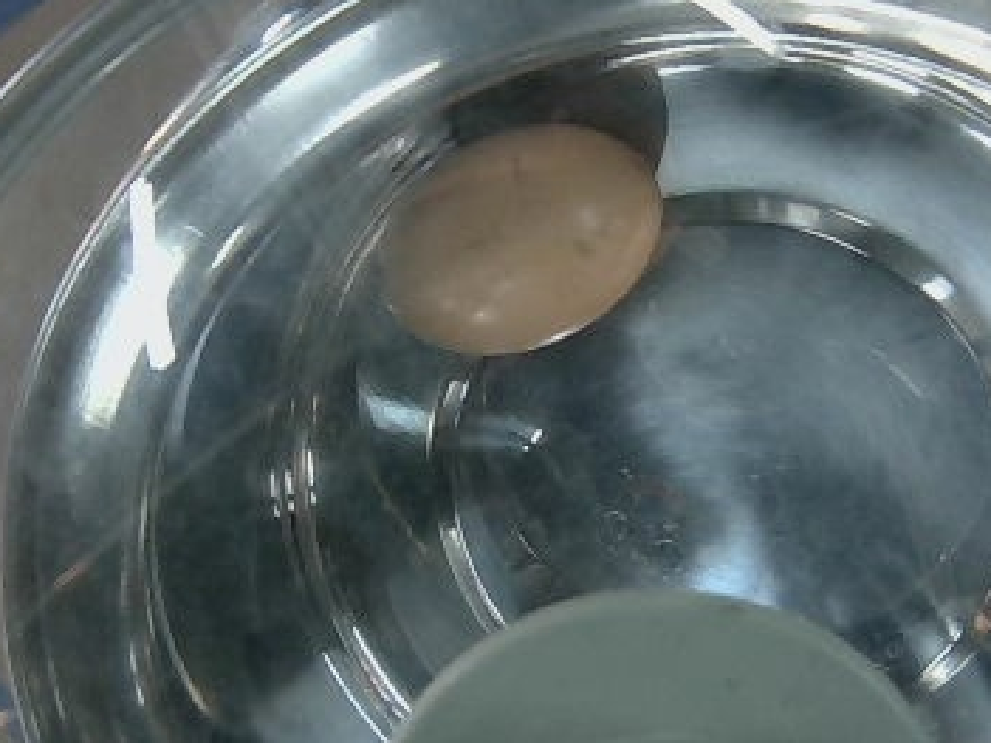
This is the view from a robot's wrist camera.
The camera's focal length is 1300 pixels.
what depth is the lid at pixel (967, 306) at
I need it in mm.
267
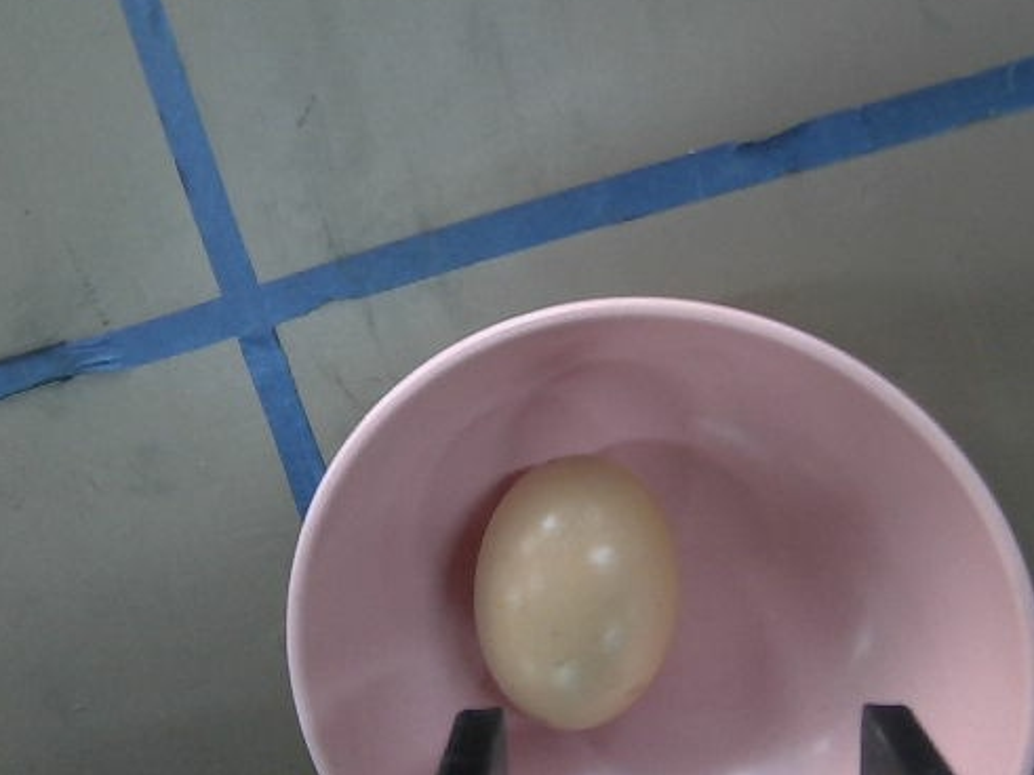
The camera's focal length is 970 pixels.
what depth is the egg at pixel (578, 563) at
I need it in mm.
195
